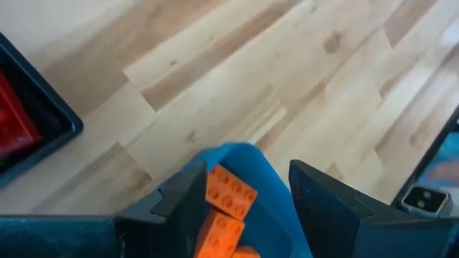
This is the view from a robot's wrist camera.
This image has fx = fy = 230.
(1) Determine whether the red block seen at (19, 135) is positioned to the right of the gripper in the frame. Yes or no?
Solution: No
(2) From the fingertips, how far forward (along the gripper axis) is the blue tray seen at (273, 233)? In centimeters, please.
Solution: About 10.8 cm
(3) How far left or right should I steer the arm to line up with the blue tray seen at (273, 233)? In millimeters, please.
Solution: 37 mm right
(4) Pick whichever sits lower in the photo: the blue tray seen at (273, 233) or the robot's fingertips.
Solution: The blue tray seen at (273, 233)
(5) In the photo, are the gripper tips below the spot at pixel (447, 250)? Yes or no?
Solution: No
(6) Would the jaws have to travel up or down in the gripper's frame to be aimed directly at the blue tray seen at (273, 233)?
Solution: Down
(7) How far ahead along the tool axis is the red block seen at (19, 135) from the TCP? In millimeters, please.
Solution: About 40 mm
